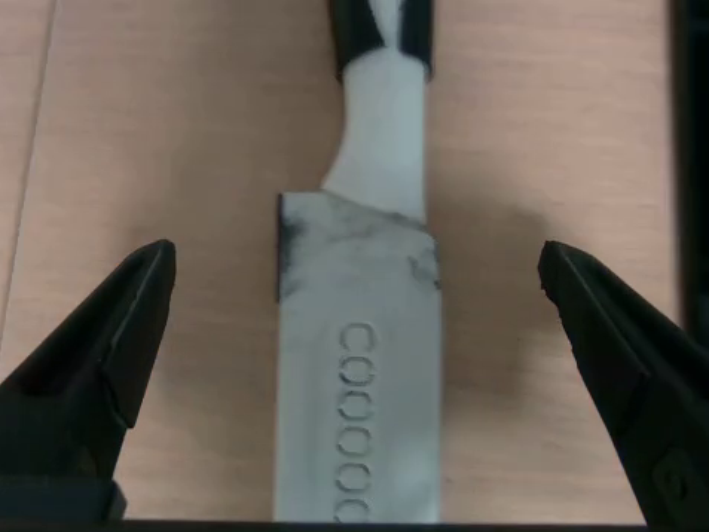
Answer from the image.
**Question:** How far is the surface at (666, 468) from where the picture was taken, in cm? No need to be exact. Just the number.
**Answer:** 8

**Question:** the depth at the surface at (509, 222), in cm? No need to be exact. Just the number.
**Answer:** 14

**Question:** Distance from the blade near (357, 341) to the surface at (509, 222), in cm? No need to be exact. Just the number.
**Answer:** 6

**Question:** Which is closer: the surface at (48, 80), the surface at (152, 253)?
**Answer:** surface at (152, 253)

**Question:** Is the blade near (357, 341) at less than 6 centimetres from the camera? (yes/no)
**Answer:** no

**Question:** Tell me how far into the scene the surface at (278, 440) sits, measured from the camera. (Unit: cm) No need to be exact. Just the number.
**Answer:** 12

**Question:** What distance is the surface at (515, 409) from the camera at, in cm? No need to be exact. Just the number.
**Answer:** 14

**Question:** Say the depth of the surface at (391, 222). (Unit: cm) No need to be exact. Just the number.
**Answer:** 13

